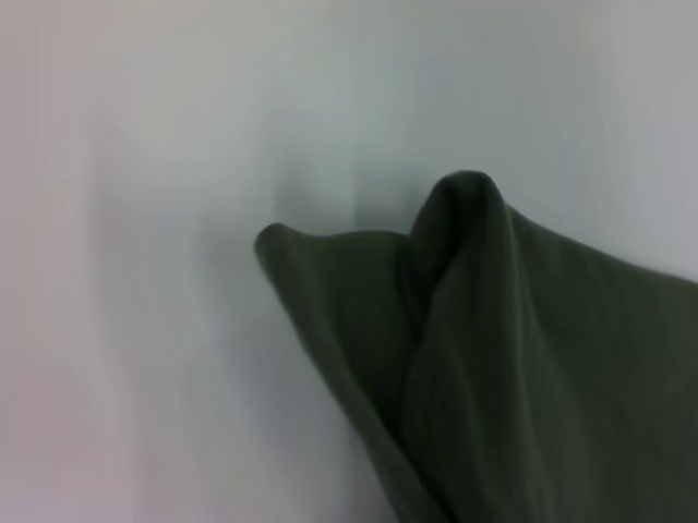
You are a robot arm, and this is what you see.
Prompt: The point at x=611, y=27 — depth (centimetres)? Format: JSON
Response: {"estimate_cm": 35.8}

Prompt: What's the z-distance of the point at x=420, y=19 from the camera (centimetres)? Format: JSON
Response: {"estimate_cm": 31.0}

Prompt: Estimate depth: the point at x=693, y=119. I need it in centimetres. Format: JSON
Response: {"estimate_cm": 37.6}

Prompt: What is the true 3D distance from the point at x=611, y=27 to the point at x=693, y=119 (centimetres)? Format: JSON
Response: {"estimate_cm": 7.2}

